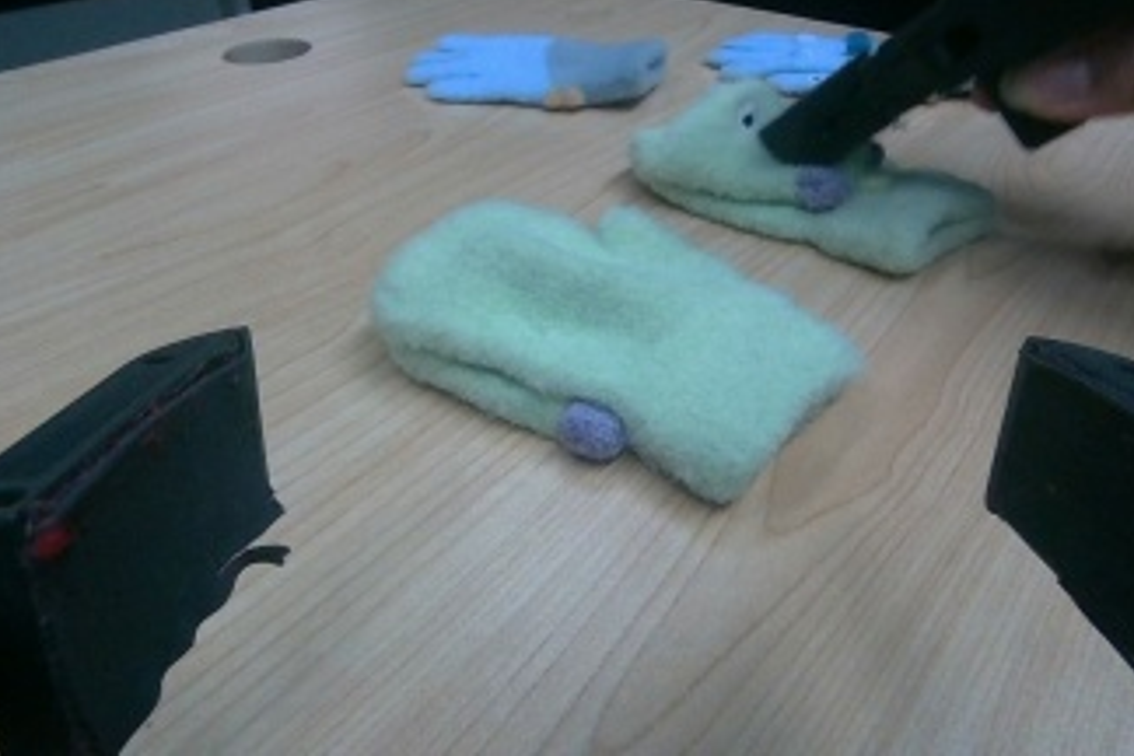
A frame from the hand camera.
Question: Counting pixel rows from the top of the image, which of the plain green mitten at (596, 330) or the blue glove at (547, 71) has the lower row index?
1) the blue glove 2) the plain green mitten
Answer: 1

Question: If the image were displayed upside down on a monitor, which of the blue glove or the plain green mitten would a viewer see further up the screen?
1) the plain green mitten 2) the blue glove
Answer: 1

